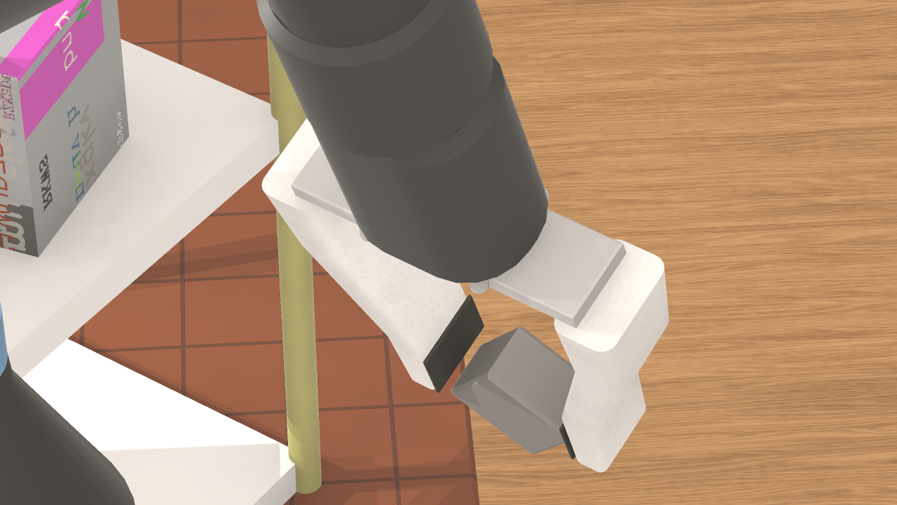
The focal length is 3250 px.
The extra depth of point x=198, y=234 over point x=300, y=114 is 23 centimeters.
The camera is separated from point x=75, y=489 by 85 centimeters.
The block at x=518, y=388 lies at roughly 89 centimeters from the camera.
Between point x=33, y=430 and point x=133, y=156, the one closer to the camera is point x=33, y=430.
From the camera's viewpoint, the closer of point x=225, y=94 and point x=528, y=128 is point x=225, y=94.
